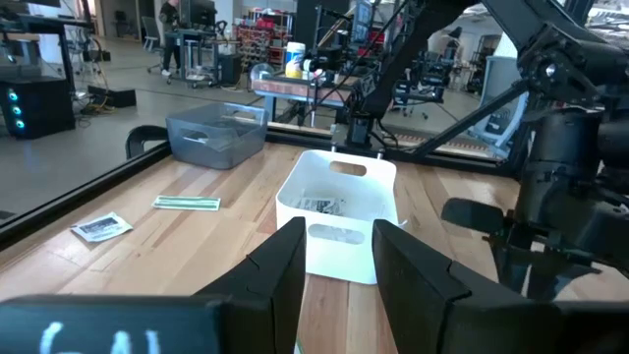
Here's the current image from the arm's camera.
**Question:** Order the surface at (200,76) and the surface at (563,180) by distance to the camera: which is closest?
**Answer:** The surface at (563,180).

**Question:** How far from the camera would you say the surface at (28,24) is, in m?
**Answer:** 3.321 metres.

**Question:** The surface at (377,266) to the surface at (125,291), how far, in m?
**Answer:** 0.297 metres.

